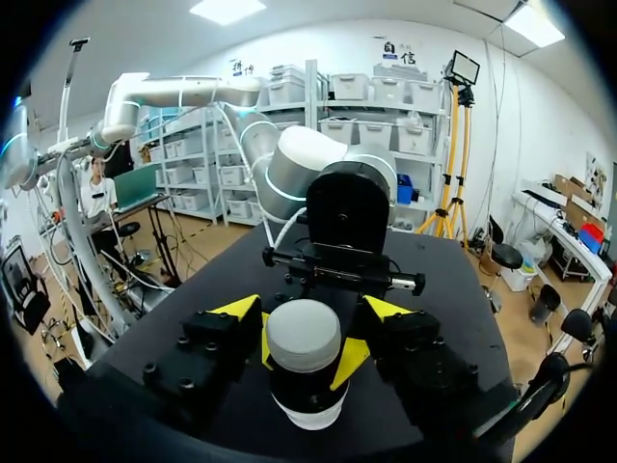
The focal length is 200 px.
The z-distance from the camera to the cap at (304,336) is 0.08 m.
The surface at (155,115) lies at roughly 2.14 m from the camera.
The depth of the surface at (298,57) is 1.76 m.
From where the picture was taken, the surface at (351,64) is about 1.63 m away.
Seen from the camera, the surface at (375,155) lies at a depth of 0.28 m.
distance from the cap at (304,336) to the surface at (281,90) is roughly 1.92 m
The surface at (380,66) appears at a camera distance of 1.53 m.
Between the surface at (281,90) and the surface at (254,91), the one that lies farther from the camera is the surface at (281,90).
